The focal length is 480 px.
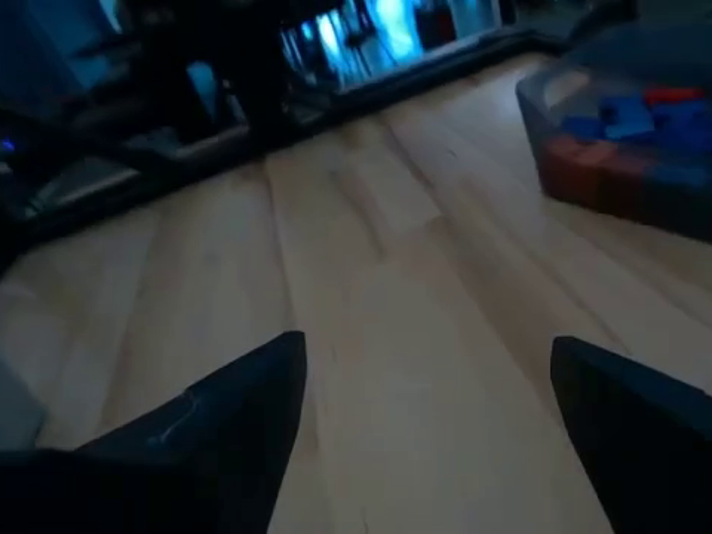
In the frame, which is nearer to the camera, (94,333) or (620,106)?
(620,106)

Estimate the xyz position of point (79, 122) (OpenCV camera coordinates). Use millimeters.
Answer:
(-525, -275, 949)

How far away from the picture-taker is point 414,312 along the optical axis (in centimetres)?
30.3

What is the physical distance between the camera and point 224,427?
6.8cm

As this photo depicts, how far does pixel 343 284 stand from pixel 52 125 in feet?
1.615

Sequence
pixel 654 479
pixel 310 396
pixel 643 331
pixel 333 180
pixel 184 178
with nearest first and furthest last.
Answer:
pixel 654 479 < pixel 643 331 < pixel 310 396 < pixel 333 180 < pixel 184 178

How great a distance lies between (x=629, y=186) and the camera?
29.2 cm

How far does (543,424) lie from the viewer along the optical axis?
21.3cm

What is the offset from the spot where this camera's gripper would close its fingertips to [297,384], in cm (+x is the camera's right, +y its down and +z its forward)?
(-3.0, 0.5, -0.6)

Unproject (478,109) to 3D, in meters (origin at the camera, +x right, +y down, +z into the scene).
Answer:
(0.141, -0.182, 0.545)

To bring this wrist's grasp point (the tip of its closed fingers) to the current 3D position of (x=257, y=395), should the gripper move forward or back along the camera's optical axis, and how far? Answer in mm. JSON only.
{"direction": "back", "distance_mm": 30}

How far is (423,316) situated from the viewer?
298 mm

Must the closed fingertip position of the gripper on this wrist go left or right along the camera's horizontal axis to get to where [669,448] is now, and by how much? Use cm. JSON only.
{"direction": "right", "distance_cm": 2.7}

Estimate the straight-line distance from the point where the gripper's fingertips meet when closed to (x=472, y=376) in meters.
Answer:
0.152

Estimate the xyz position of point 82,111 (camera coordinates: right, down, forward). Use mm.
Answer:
(-537, -305, 981)

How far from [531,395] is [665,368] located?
2.46 inches

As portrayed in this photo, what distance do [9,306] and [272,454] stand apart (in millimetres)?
553

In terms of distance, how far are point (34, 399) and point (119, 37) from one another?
79.5 centimetres

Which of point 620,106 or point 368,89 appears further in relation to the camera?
point 368,89

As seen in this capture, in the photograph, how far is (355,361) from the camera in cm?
28.7

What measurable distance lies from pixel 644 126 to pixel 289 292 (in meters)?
0.278

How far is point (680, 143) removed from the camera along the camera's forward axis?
0.952ft

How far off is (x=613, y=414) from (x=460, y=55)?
684 mm

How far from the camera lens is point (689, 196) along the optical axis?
26.1cm

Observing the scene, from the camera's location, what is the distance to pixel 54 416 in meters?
0.343

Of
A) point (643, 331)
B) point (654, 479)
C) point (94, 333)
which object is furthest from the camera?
point (94, 333)

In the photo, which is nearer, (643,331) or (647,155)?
(643,331)
